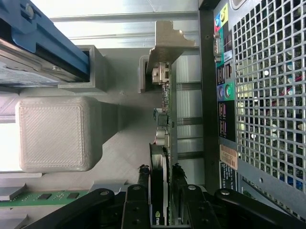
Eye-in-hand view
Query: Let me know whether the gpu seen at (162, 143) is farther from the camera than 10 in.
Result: nope
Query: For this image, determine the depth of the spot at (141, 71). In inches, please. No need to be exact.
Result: 7 in
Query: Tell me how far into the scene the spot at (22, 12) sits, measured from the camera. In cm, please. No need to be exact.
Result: 8 cm
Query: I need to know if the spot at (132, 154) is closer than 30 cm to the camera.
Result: yep
